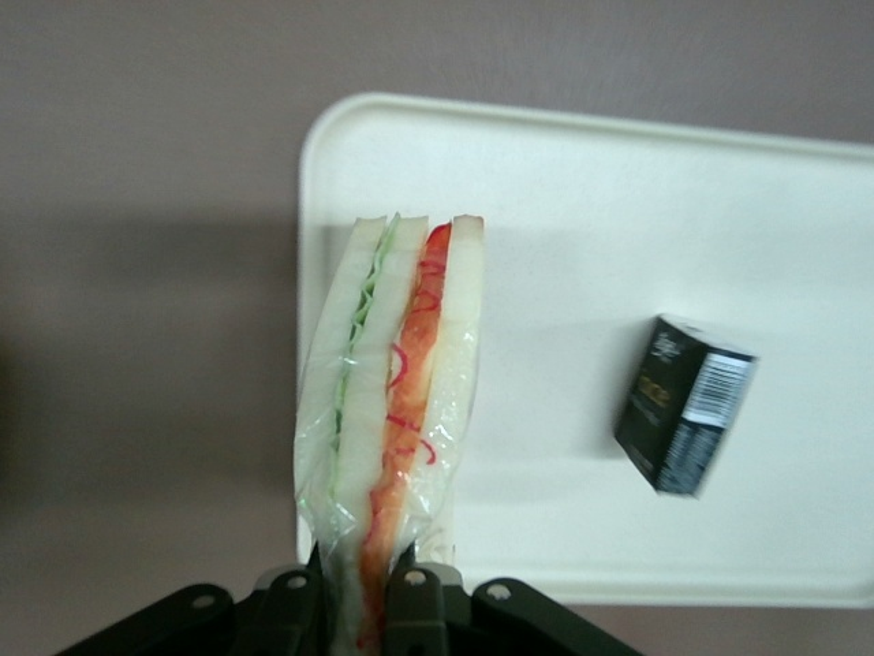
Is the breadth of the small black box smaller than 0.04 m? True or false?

False.

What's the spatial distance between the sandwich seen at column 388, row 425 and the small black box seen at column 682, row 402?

0.160 m.

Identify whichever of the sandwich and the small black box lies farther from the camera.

The small black box.

